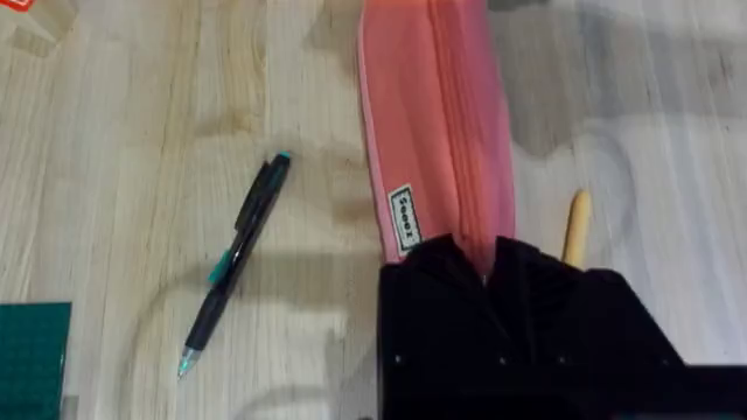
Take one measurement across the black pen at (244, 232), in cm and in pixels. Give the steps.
Physical size ≈ 14.7 cm
Edges: (178, 374), (283, 151)
Size in pixels = √((283 - 178)² + (374 - 151)²) = 246 px
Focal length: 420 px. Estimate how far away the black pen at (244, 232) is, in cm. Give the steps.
Distance = focal length × physical size / size in pixels = 420 × 14.7 / 246 = 25.1 cm
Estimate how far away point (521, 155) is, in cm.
29.2
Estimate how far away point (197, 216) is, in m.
0.269
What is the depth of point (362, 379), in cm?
25.4
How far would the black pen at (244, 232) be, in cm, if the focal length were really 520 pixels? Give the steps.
Distance = focal length × physical size / size in pixels = 520 × 14.7 / 246 = 31.1 cm
